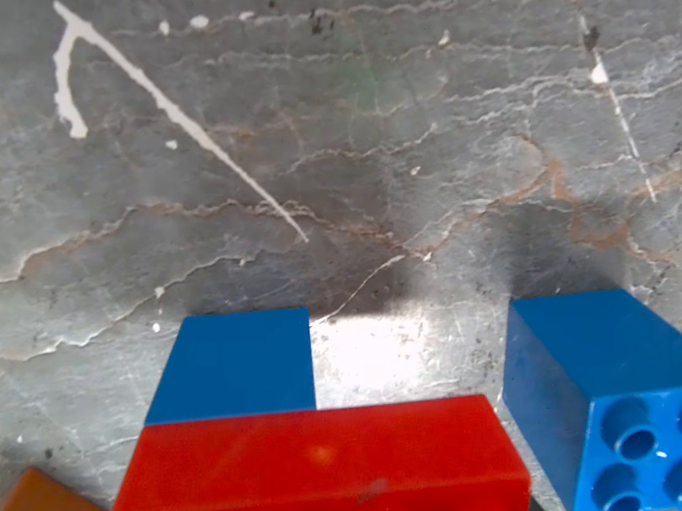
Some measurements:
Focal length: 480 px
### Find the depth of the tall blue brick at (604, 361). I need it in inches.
The camera is separated from the tall blue brick at (604, 361) by 4.1 inches.

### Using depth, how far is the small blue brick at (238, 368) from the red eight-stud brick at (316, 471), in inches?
The segment joining the small blue brick at (238, 368) and the red eight-stud brick at (316, 471) has a length of 1.4 inches.

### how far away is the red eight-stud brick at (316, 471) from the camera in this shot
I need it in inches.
The distance from the camera to the red eight-stud brick at (316, 471) is 2.9 inches.

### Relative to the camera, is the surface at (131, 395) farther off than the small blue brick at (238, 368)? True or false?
True.

